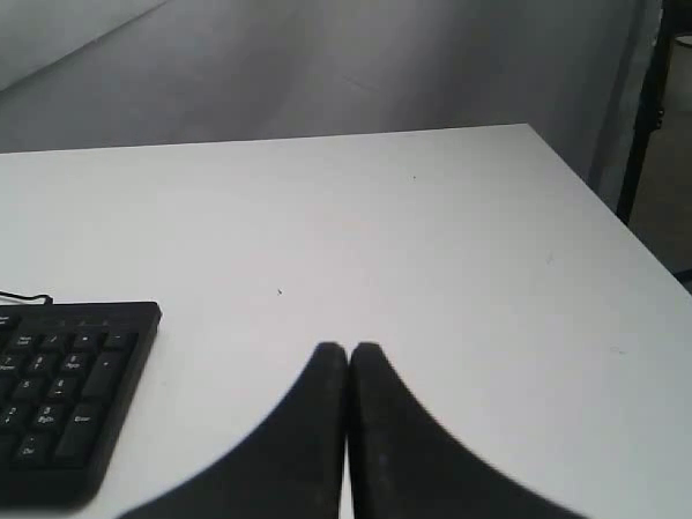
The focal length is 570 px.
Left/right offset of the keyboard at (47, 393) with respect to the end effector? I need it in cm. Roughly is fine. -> Left by 17 cm.
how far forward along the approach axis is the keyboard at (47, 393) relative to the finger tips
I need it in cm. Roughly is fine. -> 18 cm.
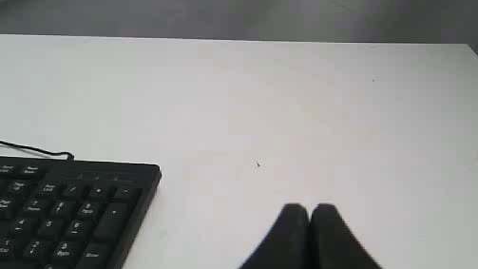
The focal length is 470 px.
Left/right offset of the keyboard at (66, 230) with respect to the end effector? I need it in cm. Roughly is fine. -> Left by 17 cm.
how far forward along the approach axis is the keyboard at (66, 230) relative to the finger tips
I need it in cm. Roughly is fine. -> 19 cm.
